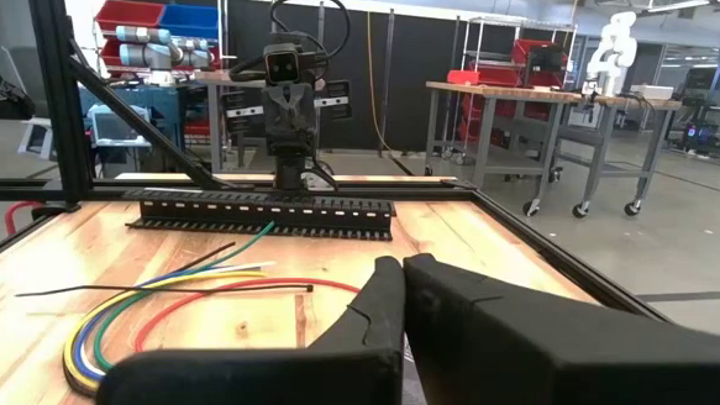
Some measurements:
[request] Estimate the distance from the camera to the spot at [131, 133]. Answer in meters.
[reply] about 2.31 meters
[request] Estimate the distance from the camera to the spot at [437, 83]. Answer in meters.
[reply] about 3.68 meters
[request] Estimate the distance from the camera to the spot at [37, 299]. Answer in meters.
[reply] about 0.41 meters
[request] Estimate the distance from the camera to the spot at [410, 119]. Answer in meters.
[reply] about 4.76 meters
